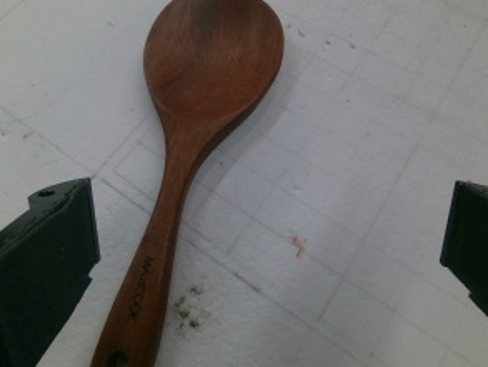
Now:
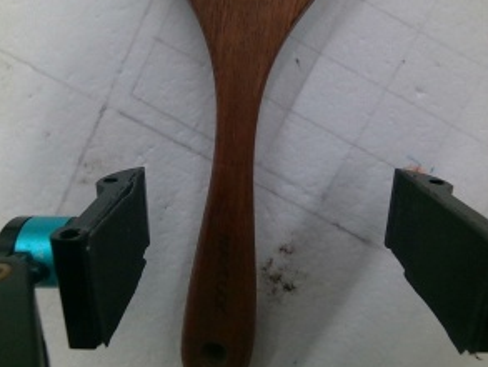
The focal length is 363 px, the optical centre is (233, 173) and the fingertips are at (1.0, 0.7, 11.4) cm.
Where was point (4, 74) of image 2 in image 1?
[38, 150]
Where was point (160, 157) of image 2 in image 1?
[120, 212]
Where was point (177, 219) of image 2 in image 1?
[120, 257]
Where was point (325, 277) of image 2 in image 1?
[223, 318]
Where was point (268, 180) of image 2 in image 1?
[191, 236]
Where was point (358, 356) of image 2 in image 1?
out of view
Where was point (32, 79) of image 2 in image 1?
[54, 154]
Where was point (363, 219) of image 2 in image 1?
[256, 272]
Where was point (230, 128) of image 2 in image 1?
[168, 187]
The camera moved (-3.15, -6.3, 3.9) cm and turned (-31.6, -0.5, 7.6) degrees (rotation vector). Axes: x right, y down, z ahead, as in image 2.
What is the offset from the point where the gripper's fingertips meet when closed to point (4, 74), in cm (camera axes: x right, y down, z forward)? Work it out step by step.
Same point in image 1: (38, 150)
Lens distortion: small
With the camera's turn undone = (38, 150) rotated by (31.6, 0.5, -7.6) degrees = (-12, -47)
Parallax in y = -47 - 74 = -121 px
Pixels from centre = -47 - 173 = -220 px
Depth = (focal length · move down - pixels from centre · move ahead) / parallax = (363 · (-6.3) - (-220) · 3.9) / (-121) = (-2286.9 - (-858)) / (-121) = -1428.9 / (-121) = 11.8 cm
Right of the camera = (x - centre x) · depth / focal length = (4 - 233) · 11.8 / 363 = -7.4 cm
Down from the camera = (y - centre y) · depth / focal length = (74 - 173) · 11.8 / 363 = -3.2 cm
Offset = (right, down, depth) - fingertips = (-7.4, -3.2, 11.8) - (1.0, 0.7, 11.4) = (-8.4, -3.9, 0.4) cm
Between the fingers? no
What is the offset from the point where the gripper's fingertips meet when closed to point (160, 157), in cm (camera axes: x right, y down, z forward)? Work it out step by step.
Same point in image 1: (120, 212)
Lens distortion: small
With the camera's turn undone = (120, 212) rotated by (31.6, 0.5, -7.6) degrees = (106, 18)
Parallax in y = 18 - 157 = -139 px
Pixels from centre = 18 - 173 = -155 px
Depth = (focal length · move down - pixels from centre · move ahead) / parallax = (363 · (-6.3) - (-155) · 3.9) / (-139) = (-2286.9 - (-604.5)) / (-139) = -1682.4 / (-139) = 12.1 cm
Right of the camera = (x - centre x) · depth / focal length = (160 - 233) · 12.1 / 363 = -2.4 cm
Down from the camera = (y - centre y) · depth / focal length = (157 - 173) · 12.1 / 363 = -0.5 cm
Offset = (right, down, depth) - fingertips = (-2.4, -0.5, 12.1) - (1.0, 0.7, 11.4) = (-3.4, -1.2, 0.7) cm
Between the fingers? maybe
